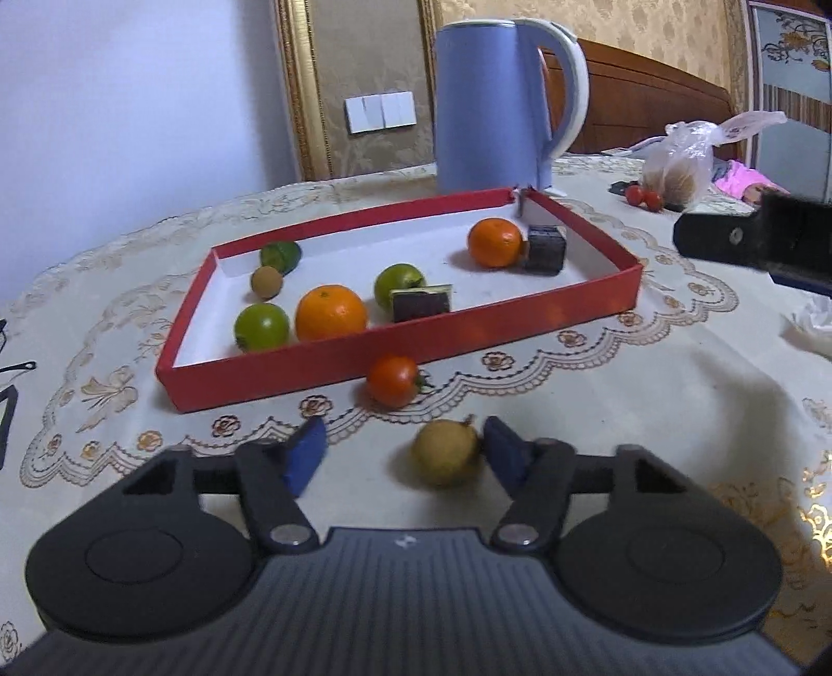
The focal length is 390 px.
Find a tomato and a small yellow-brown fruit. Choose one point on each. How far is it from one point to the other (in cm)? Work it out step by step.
Tomato: at (393, 380), depth ≈ 17.7 cm
Small yellow-brown fruit: at (445, 452), depth ≈ 13.8 cm
Difference in the image plane ≈ 3.0 cm
Depth difference = 17.7 - 13.8 = 3.9 cm
Distance = √(difference in the image plane² + depth difference²) = √(3.0² + 3.9²) = 4.9 cm
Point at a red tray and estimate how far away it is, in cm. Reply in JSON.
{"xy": [394, 345], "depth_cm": 19.4}
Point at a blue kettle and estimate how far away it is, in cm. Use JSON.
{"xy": [494, 104], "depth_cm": 34.7}
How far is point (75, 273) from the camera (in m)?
0.45
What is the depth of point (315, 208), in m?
0.47
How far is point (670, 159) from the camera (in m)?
0.34
